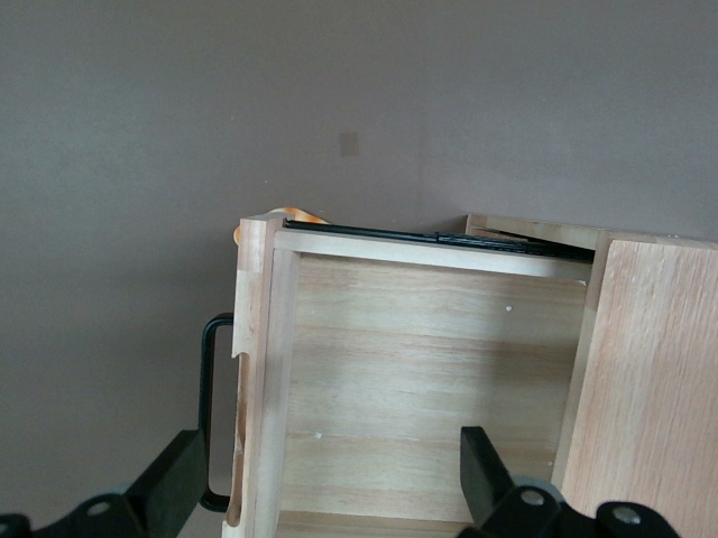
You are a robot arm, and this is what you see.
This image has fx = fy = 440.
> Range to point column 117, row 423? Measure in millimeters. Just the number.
622
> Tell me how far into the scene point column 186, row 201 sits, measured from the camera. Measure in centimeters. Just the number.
57
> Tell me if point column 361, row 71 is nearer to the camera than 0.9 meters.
yes
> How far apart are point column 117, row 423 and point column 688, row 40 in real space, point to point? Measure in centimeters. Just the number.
93
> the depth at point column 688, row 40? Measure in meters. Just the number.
0.56
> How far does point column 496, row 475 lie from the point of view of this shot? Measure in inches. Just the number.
4
